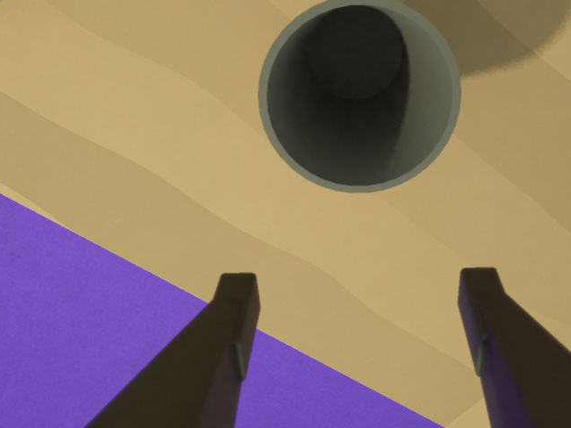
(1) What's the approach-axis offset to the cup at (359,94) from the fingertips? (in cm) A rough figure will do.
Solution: 16 cm
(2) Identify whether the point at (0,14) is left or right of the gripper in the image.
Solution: Left
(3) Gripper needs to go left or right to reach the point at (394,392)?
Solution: Right
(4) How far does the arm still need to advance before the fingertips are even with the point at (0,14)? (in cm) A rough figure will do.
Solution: 17 cm
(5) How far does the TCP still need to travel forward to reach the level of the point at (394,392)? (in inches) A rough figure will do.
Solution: 6 in
